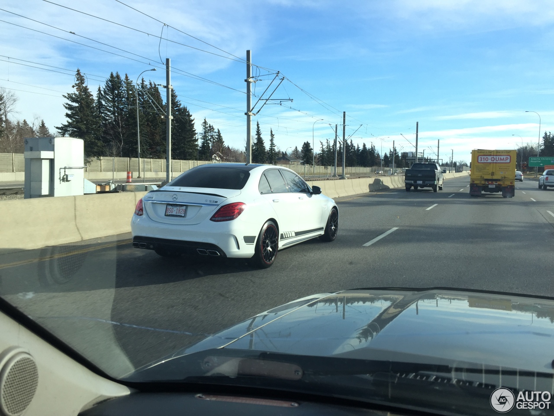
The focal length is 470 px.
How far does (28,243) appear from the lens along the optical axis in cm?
824

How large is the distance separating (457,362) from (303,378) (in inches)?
24.6

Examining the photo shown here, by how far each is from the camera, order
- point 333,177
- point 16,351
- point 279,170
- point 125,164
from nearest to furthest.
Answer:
point 16,351 < point 279,170 < point 125,164 < point 333,177

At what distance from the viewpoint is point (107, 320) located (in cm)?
463

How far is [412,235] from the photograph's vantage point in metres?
11.0

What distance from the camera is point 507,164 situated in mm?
26859

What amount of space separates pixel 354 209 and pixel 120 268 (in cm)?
1244

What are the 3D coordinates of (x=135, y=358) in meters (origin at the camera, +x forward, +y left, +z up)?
(3.68, 1.10, -1.17)

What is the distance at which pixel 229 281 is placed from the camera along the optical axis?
6.38 m

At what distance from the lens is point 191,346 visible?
2457 millimetres

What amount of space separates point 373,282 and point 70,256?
503 cm

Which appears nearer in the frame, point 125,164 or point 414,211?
point 414,211

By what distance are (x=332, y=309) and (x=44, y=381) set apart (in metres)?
1.78

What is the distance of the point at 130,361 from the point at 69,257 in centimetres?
496

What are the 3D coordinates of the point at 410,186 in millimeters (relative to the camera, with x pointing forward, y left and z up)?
(33844, -9510, 1531)

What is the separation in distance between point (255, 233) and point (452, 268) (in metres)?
3.12

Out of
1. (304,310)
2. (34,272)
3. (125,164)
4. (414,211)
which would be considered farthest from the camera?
(125,164)

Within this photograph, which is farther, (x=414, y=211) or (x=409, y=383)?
(x=414, y=211)

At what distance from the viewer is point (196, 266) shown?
23.8 feet

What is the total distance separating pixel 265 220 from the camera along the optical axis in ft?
23.5

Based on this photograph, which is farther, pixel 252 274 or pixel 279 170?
pixel 279 170

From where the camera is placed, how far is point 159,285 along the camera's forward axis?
6.05 meters

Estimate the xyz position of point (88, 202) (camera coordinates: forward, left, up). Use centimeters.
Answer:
(979, 390, 11)
